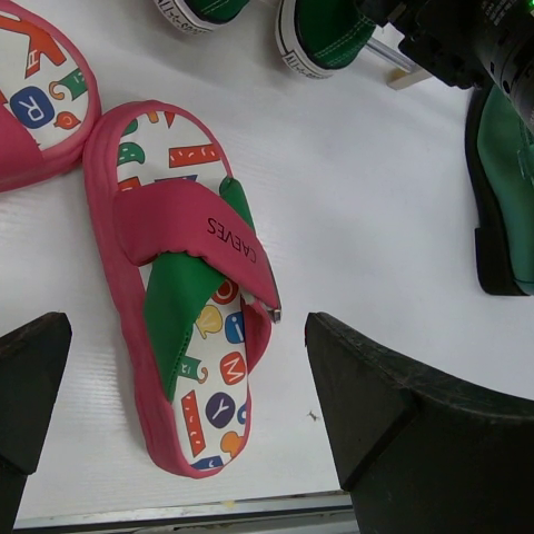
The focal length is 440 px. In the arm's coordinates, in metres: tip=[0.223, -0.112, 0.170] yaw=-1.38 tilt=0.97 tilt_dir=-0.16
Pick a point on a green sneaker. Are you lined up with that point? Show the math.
Green sneaker: pixel (323, 33)
Going straight down, the gripper lands at: (85, 296)
Offset right in the picture ≈ 0.143 m
Offset up in the picture ≈ 0.177 m
Picture right, in the arm's axes = (cos(yaw), sin(yaw)) = (cos(-1.38), sin(-1.38)) = (0.190, -0.982)
Picture up, in the arm's axes = (-sin(yaw), cos(yaw)) = (0.982, 0.190)
Move = offset right × picture right + offset up × picture up = 0.143 × (0.190, -0.982) + 0.177 × (0.982, 0.190) = (0.201, -0.107) m
Target = tip + move = (0.223, -0.112) + (0.201, -0.107) = (0.424, -0.219) m
Distance to move = √(0.201² + (-0.107)²) = 0.228 m
Lined up (within 0.02 m)? 0.228 ≥ 0.02, so no
